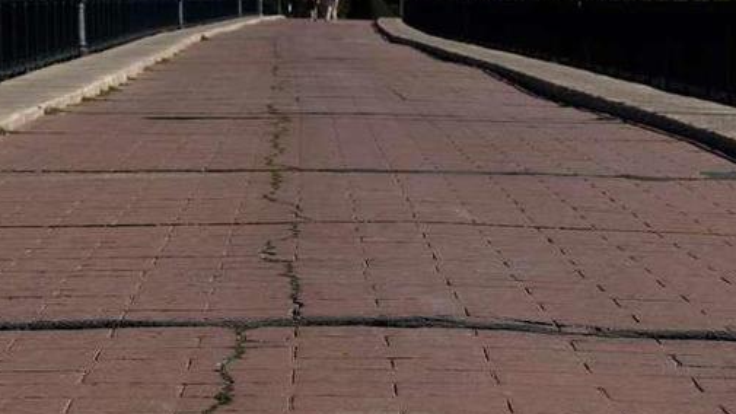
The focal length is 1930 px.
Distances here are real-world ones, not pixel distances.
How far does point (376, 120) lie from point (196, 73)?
13.1 meters

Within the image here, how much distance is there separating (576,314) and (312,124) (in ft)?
38.8

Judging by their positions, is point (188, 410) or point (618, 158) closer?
point (188, 410)

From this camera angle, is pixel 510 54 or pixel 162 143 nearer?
pixel 162 143

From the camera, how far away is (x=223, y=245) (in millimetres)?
10578

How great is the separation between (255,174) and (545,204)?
2.75m

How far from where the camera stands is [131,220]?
11.7m

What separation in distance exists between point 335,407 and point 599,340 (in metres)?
1.72

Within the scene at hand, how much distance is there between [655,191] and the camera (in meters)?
13.7

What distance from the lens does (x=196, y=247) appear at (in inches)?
415

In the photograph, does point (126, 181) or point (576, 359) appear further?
point (126, 181)

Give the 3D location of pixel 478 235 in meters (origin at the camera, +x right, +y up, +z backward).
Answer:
(0.63, -0.16, -11.08)

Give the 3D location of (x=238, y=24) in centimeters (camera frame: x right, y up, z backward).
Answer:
(-517, 729, -7707)

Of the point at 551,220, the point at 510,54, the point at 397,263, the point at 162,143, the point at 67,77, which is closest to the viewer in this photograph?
the point at 397,263

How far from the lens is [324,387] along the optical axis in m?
6.96

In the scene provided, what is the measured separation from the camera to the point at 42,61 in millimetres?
32803

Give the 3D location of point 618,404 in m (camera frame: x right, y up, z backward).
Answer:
(0.88, -0.69, -6.76)

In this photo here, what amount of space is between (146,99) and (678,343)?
17.6 meters

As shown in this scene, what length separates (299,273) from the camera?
31.4 ft

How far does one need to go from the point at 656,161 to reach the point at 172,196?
4861mm

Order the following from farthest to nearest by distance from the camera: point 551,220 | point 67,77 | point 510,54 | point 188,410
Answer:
point 510,54 → point 67,77 → point 551,220 → point 188,410

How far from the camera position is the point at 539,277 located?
955cm

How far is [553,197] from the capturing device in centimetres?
1324
